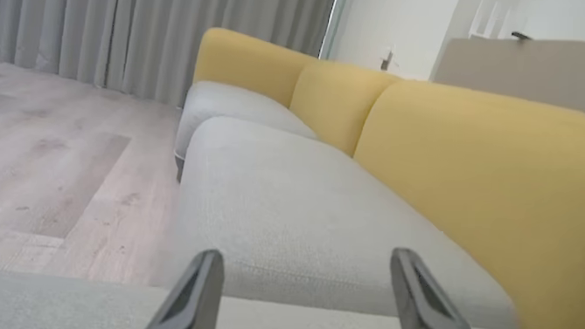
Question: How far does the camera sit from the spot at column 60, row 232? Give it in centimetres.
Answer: 112 centimetres

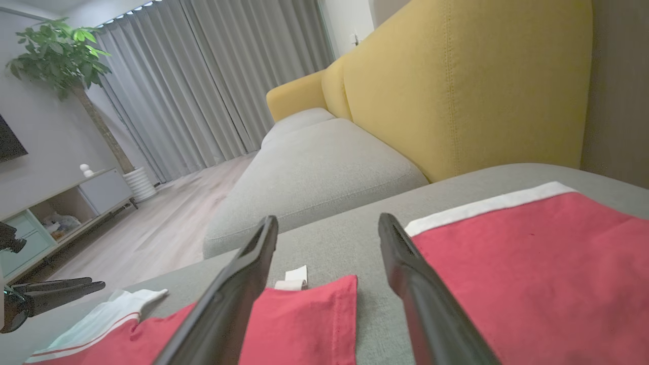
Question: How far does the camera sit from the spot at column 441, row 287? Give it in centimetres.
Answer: 7 centimetres

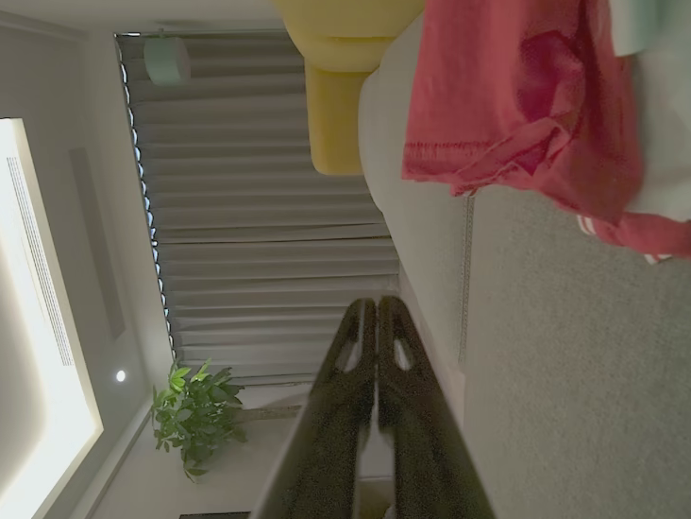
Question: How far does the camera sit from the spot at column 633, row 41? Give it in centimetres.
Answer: 11 centimetres

